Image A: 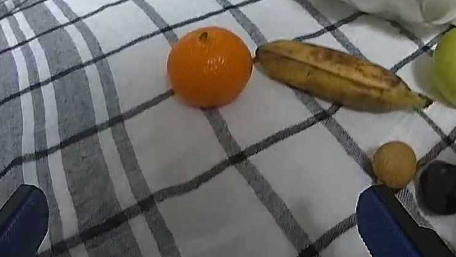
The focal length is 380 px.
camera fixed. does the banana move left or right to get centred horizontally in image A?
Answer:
left
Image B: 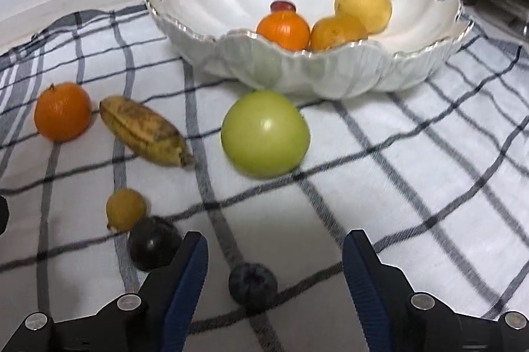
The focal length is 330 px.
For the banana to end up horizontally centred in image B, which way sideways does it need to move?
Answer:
right
